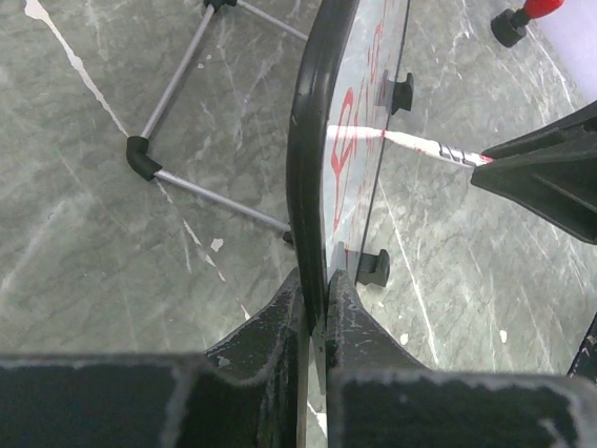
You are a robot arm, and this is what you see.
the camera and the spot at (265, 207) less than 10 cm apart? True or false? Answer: False
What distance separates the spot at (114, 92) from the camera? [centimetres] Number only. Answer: 26.7
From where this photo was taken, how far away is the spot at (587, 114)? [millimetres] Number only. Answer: 232
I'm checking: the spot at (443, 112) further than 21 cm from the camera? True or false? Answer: True
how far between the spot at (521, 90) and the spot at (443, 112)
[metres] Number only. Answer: 0.167
